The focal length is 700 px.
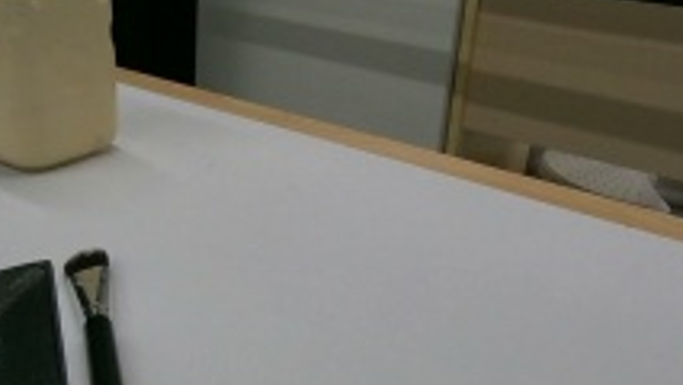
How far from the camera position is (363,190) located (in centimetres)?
44.8

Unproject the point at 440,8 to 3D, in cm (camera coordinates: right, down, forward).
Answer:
(21.7, -40.3, 157.1)

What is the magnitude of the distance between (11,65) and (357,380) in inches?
10.94

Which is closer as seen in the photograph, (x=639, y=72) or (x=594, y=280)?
(x=594, y=280)

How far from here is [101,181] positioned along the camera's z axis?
1.412 feet

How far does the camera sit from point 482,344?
29.6 cm

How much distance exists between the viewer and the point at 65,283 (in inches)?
12.40

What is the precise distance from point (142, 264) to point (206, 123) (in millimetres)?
229

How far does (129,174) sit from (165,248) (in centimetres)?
10.5

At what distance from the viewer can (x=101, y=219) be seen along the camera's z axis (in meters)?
0.380

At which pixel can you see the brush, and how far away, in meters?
[97, 360], 0.250 meters

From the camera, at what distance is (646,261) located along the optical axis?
383 millimetres

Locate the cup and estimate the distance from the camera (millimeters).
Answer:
[30, 68], 405 millimeters

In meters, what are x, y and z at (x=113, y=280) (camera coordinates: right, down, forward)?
(-0.107, 0.041, 0.321)

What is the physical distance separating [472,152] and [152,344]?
1.545m

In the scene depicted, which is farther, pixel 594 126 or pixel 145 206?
pixel 594 126

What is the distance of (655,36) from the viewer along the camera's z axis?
1.374 metres

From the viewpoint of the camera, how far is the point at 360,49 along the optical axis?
5.629ft

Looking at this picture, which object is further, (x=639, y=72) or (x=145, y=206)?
(x=639, y=72)
